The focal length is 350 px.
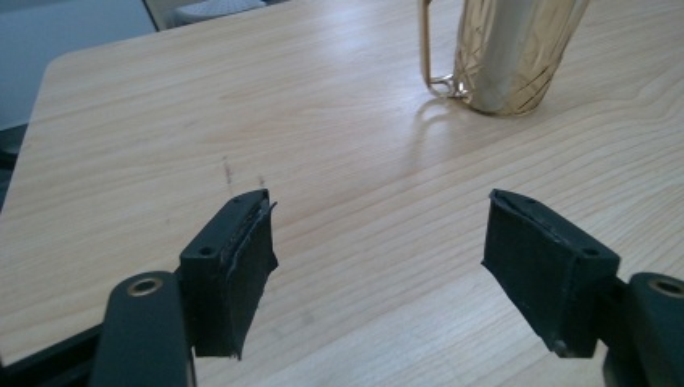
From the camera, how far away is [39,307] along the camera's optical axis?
0.612 feet

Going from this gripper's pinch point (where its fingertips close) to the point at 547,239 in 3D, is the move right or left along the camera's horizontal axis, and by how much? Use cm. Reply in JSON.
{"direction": "right", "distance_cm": 3.6}

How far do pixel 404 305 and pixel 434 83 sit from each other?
185 mm

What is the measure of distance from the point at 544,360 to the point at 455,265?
0.185 feet

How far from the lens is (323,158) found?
24.8cm

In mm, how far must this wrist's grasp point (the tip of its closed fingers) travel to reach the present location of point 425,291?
83

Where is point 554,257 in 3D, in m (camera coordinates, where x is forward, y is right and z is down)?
(0.075, 0.046, 0.014)

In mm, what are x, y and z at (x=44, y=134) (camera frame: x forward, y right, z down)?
(291, -249, -50)

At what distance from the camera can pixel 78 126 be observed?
0.970 feet

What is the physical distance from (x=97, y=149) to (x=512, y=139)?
31.4 cm

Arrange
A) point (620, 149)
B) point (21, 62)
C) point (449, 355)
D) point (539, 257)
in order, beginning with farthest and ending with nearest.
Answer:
point (21, 62), point (620, 149), point (449, 355), point (539, 257)

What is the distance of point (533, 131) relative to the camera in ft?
0.826

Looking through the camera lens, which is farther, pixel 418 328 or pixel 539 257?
pixel 418 328

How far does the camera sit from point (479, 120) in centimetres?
26.4

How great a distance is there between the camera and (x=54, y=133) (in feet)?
0.959

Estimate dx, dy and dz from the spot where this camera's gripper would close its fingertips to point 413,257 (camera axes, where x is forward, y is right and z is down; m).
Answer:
(0.077, 0.029, 0.027)

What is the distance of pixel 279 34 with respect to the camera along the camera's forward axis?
384 mm

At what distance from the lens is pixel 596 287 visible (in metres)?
0.069

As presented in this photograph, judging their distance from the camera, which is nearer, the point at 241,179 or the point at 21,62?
the point at 241,179

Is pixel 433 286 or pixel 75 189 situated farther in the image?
pixel 75 189

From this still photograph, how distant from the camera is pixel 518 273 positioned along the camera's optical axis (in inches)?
3.46

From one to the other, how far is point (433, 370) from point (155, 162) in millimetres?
230

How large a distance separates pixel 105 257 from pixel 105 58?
27.6 cm

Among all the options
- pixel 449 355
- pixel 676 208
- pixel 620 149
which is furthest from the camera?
pixel 620 149

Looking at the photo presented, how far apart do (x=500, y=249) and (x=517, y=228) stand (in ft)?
0.033

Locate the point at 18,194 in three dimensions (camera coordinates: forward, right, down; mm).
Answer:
(246, -229, 0)

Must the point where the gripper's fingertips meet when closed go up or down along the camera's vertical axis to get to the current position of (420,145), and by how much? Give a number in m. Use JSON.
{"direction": "up", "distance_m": 0.041}
